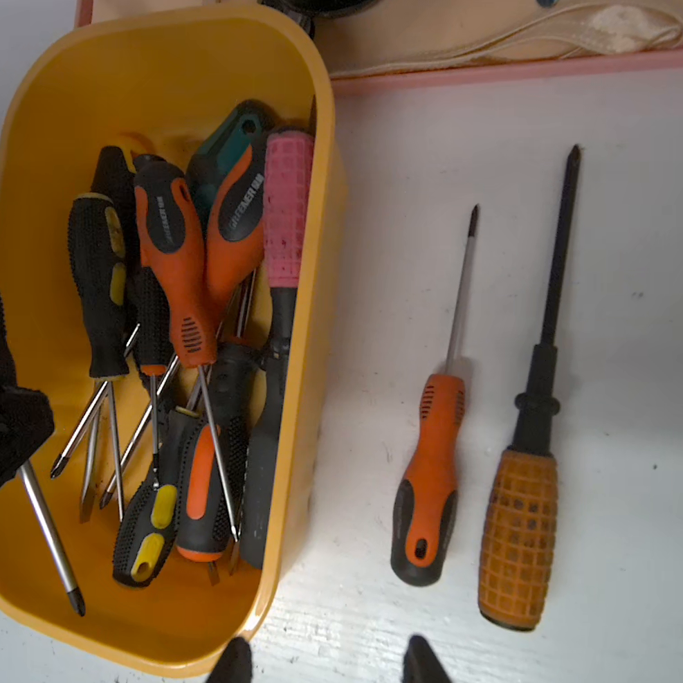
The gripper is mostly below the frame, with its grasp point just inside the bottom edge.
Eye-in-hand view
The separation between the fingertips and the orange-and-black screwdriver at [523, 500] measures 4.5 inches.
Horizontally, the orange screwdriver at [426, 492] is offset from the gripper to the right.
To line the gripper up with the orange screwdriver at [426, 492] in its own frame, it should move 1.7 inches to the right and 1.2 inches down.
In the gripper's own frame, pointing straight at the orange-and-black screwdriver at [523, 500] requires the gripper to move down.
